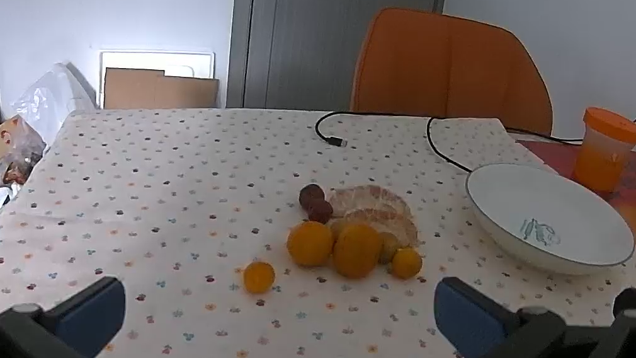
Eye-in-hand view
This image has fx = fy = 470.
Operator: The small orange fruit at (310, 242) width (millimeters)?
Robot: 37 mm.
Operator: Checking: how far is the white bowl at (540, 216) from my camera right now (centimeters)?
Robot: 48.7 cm.
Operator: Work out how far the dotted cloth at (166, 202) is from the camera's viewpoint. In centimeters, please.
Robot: 45.1 cm.
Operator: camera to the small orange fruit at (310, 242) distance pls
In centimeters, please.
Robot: 37.4 cm.
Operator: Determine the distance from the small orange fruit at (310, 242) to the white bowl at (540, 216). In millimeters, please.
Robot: 301 mm.
